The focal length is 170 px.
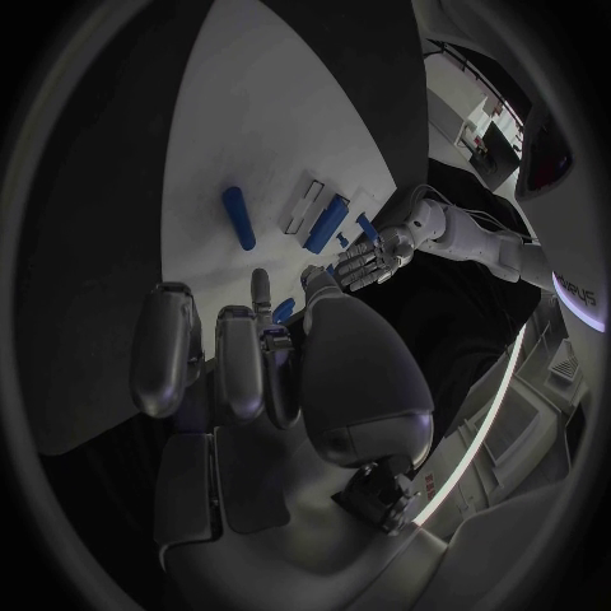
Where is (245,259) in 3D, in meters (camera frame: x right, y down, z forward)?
(-0.068, -0.044, 0.198)

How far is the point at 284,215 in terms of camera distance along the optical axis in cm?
18.7

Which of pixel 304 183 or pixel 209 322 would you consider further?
pixel 209 322

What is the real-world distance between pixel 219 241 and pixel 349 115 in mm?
168

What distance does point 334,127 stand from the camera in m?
0.134

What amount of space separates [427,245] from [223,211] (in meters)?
0.455

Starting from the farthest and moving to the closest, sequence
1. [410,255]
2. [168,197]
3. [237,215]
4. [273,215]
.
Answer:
1. [410,255]
2. [273,215]
3. [237,215]
4. [168,197]

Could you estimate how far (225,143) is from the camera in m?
0.091

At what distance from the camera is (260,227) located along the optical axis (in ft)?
0.578

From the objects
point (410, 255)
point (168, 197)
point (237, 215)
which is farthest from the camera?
point (410, 255)

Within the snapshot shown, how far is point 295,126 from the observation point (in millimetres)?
113

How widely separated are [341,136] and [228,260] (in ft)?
0.546

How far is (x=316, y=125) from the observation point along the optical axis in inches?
4.80

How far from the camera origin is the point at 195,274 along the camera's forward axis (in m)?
0.159

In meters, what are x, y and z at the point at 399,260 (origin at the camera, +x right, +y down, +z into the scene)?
(0.203, -0.074, 0.321)

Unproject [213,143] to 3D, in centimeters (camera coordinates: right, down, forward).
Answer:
(-5.8, -8.5, 8.5)

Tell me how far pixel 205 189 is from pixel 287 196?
0.283 feet

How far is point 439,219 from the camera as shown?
30.3 centimetres

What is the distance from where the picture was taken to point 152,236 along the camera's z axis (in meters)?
0.100

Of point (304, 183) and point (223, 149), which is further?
point (304, 183)

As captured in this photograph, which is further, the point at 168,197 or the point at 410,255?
the point at 410,255

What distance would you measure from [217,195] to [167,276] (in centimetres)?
7.9

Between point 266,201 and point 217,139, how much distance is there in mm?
75
